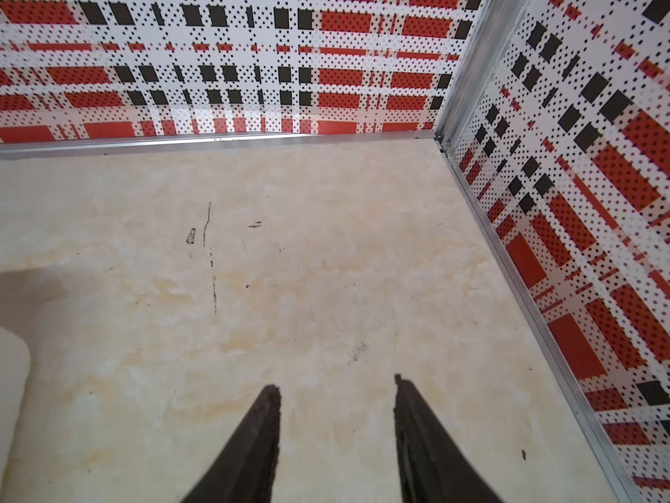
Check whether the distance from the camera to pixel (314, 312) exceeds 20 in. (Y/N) N.
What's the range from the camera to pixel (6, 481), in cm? 22
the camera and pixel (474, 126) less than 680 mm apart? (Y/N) Y.
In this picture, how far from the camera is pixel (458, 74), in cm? 45
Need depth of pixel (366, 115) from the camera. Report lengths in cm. 48
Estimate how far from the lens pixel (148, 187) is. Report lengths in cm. 39
